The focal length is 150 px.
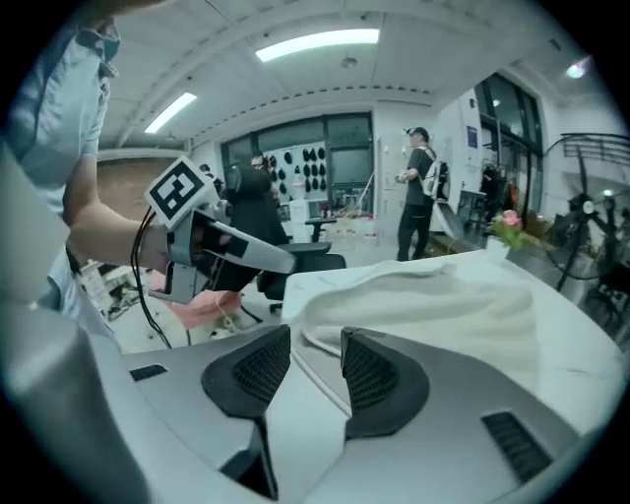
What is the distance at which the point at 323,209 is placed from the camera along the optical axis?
316.0cm

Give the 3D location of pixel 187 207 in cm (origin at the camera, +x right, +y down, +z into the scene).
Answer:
(-12.0, -4.5, 11.0)

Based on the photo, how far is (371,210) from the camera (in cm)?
296.1

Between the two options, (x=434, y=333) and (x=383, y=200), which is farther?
(x=383, y=200)

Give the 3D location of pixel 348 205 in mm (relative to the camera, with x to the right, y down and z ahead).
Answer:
(698, -1055, 3009)

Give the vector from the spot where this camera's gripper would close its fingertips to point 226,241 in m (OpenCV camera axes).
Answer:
(-0.090, -0.068, 0.042)

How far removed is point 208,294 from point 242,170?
0.794 meters

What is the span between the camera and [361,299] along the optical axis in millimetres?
234

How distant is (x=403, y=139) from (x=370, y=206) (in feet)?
4.634

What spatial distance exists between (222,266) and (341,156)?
3.316 m

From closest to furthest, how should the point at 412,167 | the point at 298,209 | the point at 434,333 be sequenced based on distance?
the point at 434,333, the point at 412,167, the point at 298,209

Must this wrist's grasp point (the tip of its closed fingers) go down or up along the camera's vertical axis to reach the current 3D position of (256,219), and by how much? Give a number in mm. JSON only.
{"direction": "up", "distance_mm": 264}

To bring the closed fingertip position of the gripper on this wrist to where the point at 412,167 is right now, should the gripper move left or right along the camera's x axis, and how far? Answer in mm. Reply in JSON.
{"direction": "right", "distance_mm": 1070}

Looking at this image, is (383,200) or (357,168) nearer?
(383,200)

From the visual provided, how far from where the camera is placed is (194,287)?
0.446ft

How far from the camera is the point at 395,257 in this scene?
2.024 metres

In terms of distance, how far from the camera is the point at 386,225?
2.384m

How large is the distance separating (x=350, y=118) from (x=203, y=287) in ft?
12.081

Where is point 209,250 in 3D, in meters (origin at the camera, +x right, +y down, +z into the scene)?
(-0.118, -0.005, 0.144)

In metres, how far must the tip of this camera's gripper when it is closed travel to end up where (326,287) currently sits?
0.179

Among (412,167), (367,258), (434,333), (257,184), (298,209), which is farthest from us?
(298,209)

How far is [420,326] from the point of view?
0.589 ft

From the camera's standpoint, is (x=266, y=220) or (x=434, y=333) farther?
(x=266, y=220)

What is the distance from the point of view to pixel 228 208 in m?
0.188

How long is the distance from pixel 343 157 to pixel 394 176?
1213 millimetres

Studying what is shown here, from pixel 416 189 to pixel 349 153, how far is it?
187.3 cm

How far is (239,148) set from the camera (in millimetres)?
2914
